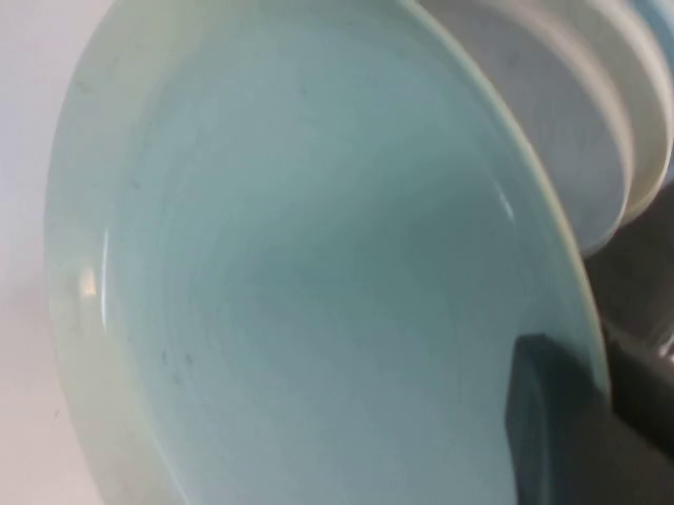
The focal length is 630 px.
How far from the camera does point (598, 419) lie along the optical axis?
0.080 metres

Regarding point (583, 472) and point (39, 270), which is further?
point (39, 270)

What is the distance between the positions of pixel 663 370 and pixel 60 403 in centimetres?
39.6

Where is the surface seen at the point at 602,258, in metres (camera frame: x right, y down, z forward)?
(0.165, -0.001, 0.387)

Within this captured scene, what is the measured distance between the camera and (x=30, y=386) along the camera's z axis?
16.51 inches

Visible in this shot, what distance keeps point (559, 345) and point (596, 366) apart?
1.0 centimetres

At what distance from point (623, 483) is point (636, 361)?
0.136ft

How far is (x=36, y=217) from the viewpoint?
46.8 centimetres

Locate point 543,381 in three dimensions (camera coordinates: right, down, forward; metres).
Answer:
(0.032, 0.018, 0.095)

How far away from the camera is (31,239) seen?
18.19 inches

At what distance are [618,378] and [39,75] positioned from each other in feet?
1.653

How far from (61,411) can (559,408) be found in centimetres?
39.2

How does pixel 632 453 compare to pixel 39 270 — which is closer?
pixel 632 453

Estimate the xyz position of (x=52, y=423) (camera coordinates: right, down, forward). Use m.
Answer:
(-0.176, 0.104, 0.408)

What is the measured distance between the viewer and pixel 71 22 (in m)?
0.493

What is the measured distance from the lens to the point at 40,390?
418mm

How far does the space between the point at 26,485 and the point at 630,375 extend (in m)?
0.395

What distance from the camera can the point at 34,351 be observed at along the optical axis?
16.90 inches

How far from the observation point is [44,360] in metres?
0.426

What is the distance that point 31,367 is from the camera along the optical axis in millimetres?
425

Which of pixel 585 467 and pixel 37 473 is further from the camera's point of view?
pixel 37 473
